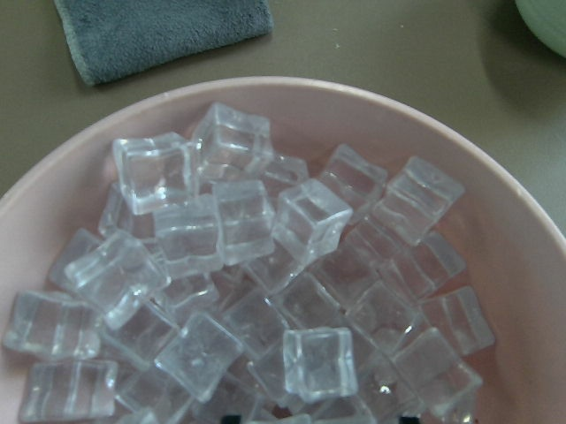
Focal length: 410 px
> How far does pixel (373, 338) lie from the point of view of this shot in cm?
From where the picture was taken, pixel (373, 338) is about 15.7 centimetres away.
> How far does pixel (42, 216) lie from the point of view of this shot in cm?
From where the picture was taken, pixel (42, 216) is about 13.4 centimetres away.
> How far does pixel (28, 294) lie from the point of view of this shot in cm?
From where the picture was taken, pixel (28, 294) is about 13.8 centimetres away.
